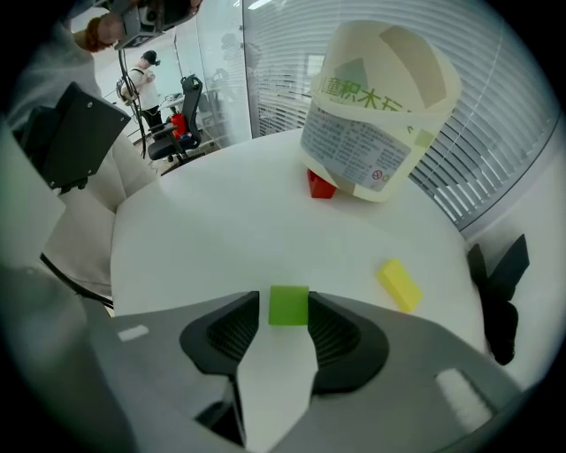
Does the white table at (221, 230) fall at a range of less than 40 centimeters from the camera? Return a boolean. True
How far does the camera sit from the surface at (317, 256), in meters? Maybe 0.144 meters.
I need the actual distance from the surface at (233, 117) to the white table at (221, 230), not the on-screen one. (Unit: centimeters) About 114.6 centimeters.
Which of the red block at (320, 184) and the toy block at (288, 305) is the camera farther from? the red block
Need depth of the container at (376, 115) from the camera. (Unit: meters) I'd estimate 0.086 meters.
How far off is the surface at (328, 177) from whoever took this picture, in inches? About 6.2 inches.
